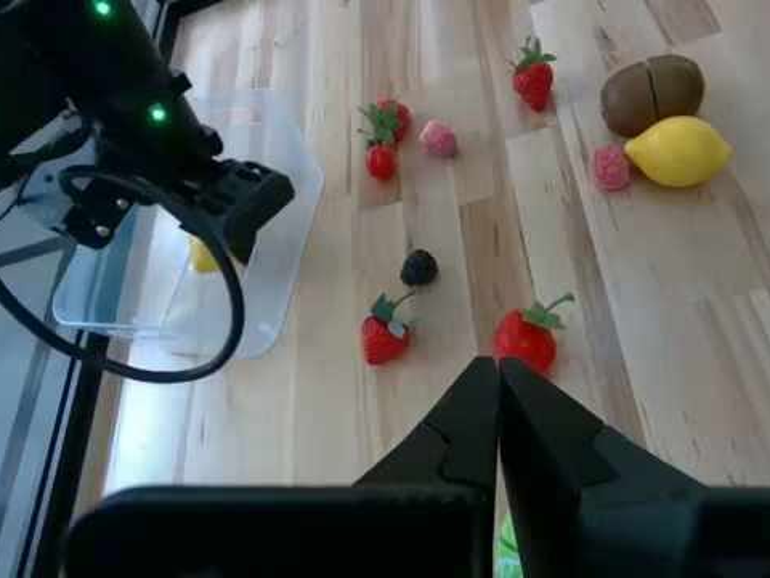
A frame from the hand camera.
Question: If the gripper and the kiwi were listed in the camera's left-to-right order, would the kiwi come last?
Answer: yes

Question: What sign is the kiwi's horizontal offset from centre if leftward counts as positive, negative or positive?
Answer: negative

